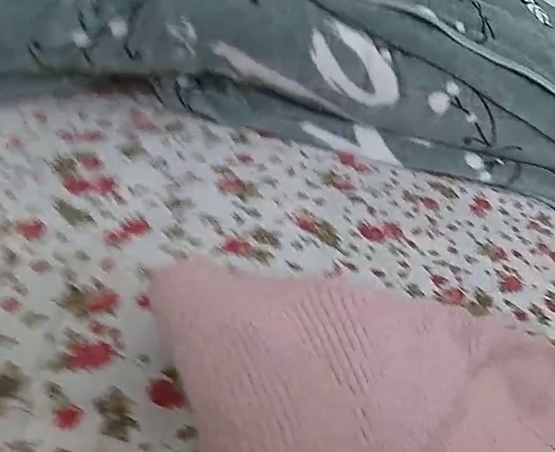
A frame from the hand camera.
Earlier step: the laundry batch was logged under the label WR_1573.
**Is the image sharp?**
No, it's rather blurry

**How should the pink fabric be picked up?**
Pinch a fold of it gently and lift slowly so the knit doesn't snag or stretch.

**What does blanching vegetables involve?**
Brief boiling, then cooling in ice water

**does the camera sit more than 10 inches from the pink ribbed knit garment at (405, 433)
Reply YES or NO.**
NO

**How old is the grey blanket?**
I can't tell its age from a photo.

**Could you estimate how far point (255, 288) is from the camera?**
8.5 inches

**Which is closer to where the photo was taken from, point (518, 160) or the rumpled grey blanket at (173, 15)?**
the rumpled grey blanket at (173, 15)

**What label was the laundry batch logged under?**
The laundry batch was logged under WR_1573.

